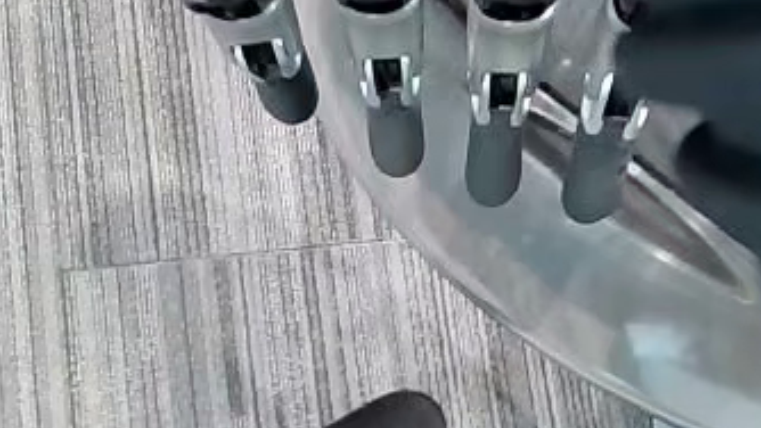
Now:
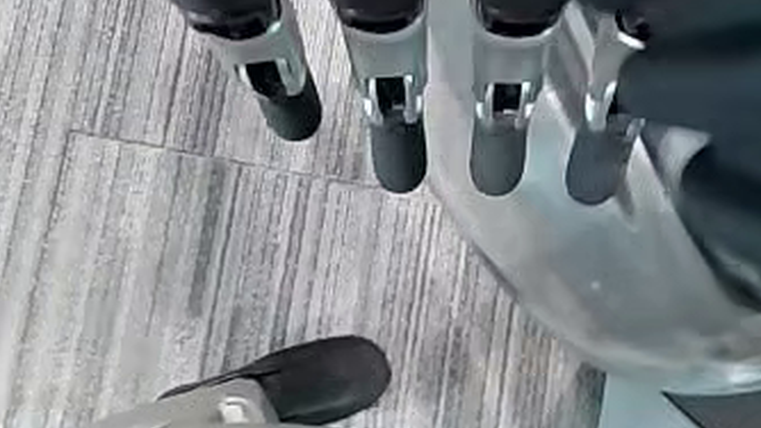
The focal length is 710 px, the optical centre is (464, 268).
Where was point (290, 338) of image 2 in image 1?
[337, 409]
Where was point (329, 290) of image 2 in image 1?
[360, 351]
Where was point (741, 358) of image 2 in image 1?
out of view
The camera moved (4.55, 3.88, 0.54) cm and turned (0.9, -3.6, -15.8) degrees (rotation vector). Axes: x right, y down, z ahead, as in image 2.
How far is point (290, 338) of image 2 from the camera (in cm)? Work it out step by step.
Match in image 1: (337, 409)
Lens distortion: small
Corrected for the turn = (337, 409) rotated by (-0.9, 3.6, 15.8) degrees = (347, 385)
Parallax in x = 347 - 290 = 57 px
Pixels from centre = 347 - 464 = -117 px
Depth = (focal length * move right - pixels from centre * move ahead) / parallax = (710 * 4.55 - (-117) * 0.54) / 57 = (3230.5 - (-63.18)) / 57 = 3293.68 / 57 = 57.8 cm
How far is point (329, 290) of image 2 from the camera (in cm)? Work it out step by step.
Match in image 1: (360, 351)
Lens distortion: small
Corrected for the turn = (360, 351) rotated by (-0.9, 3.6, 15.8) degrees = (385, 336)
Parallax in x = 385 - 329 = 56 px
Pixels from centre = 385 - 464 = -79 px
Depth = (focal length * move right - pixels from centre * move ahead) / parallax = (710 * 4.55 - (-79) * 0.54) / 56 = (3230.5 - (-42.66)) / 56 = 3273.16 / 56 = 58.4 cm
